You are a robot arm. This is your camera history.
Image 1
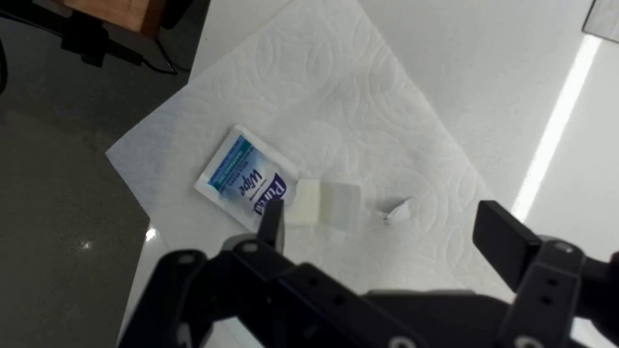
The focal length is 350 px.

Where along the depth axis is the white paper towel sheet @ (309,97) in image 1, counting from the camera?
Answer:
About 20.8 centimeters.
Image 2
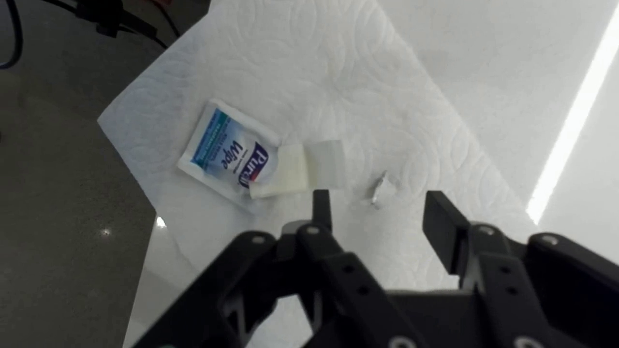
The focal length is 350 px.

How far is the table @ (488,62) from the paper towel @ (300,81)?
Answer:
It comes to 10.2 centimeters.
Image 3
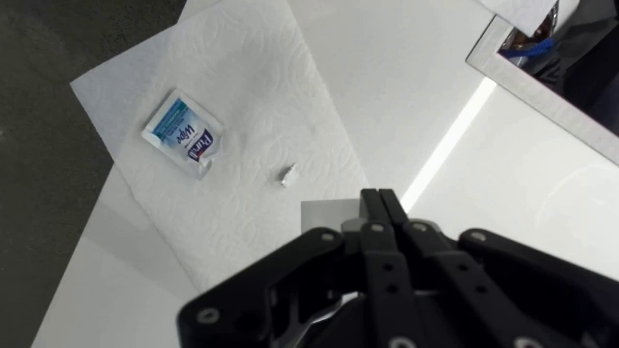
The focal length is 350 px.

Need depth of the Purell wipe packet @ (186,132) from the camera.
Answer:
Its depth is about 28.0 centimeters.
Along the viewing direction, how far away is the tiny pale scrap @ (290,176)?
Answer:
29.6 centimeters.
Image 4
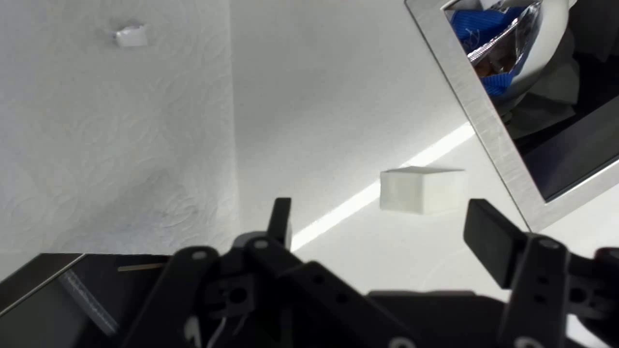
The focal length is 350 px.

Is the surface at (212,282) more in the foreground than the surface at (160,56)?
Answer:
Yep.
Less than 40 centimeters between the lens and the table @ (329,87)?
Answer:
Yep.
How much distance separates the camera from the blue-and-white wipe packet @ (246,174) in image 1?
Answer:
It's about 21.3 centimeters away.
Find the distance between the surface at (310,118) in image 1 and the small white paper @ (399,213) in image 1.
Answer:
My estimate is 7.7 centimeters.
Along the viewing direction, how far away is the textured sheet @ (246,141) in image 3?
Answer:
28.8 centimeters, roughly.
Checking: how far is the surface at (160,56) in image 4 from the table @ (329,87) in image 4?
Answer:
It comes to 10.6 centimeters.
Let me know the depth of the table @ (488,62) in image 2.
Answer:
18.9 centimeters or so.
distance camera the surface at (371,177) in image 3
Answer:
Roughly 30.2 centimeters from the viewpoint.
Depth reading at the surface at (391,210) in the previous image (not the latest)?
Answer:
Looks like 14.2 centimeters.
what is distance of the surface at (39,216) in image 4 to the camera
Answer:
The depth is 23.7 centimeters.
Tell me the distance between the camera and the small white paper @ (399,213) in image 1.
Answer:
Somewhere near 21.0 centimeters.
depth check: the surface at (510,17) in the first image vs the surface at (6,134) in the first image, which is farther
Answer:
The surface at (6,134) in the first image is the more distant one.
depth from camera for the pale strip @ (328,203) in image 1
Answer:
I'd say 21.3 centimeters.
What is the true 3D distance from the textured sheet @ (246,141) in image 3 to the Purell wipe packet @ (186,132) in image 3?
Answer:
About 4.7 centimeters apart.
